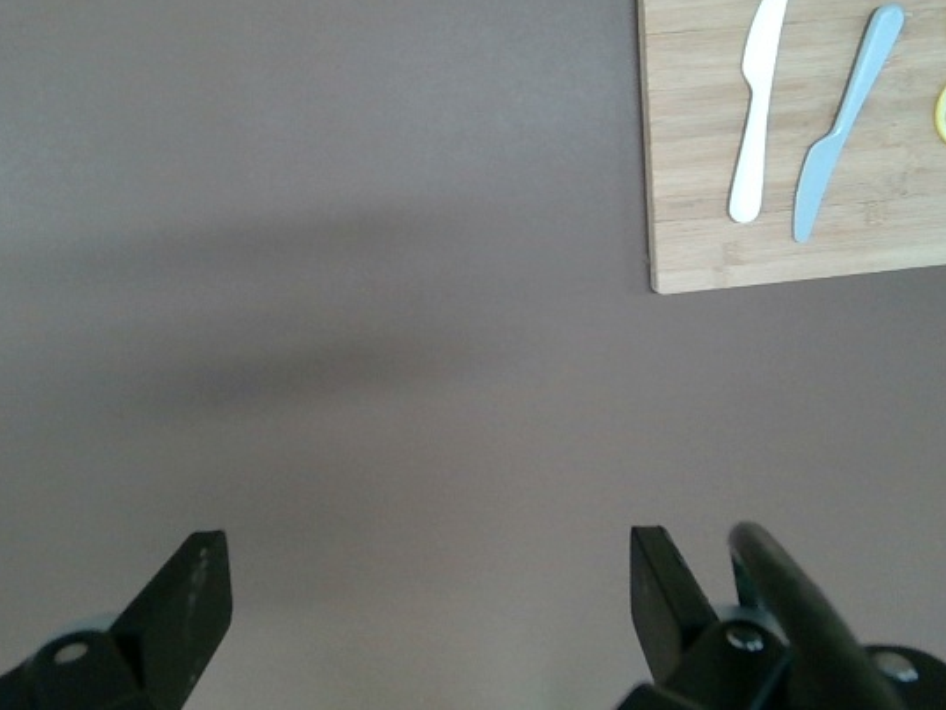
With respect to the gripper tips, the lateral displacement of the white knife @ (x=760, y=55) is 21.4 cm to the right.
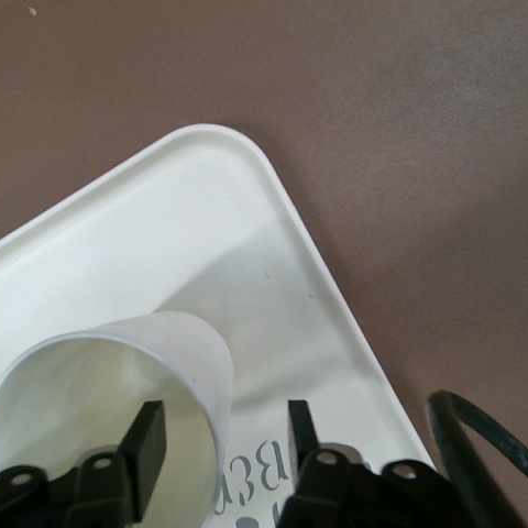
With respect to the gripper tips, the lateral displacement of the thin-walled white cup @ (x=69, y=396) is 6.3 cm to the left.
